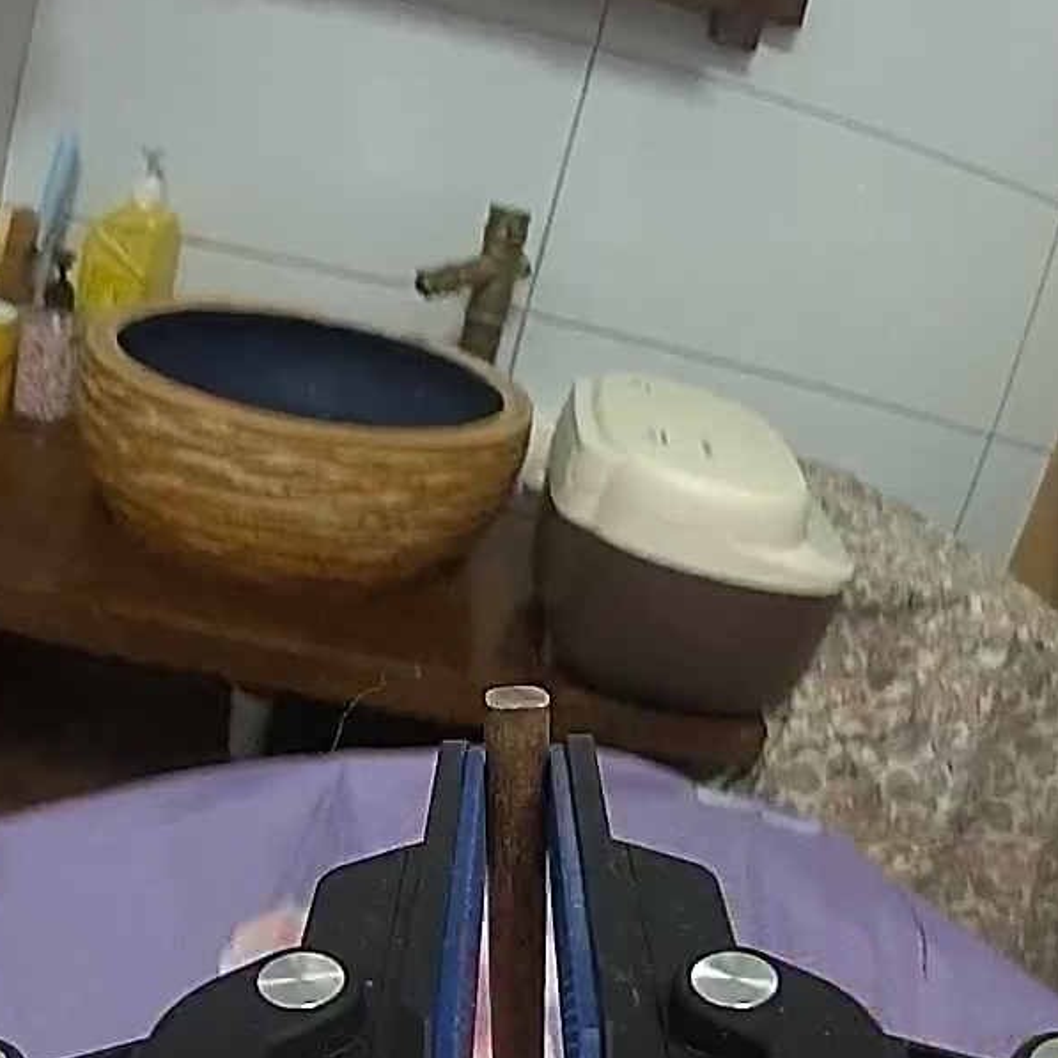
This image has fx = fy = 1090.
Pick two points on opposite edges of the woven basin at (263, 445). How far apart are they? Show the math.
Actual span ≈ 34.1 cm
Opposite edges: (78, 412), (511, 488)
Span in the image = √((511 - 78)² + (488 - 412)²) = 440 px
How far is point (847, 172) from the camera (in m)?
1.129
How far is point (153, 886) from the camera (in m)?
0.479
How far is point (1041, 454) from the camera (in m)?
1.268
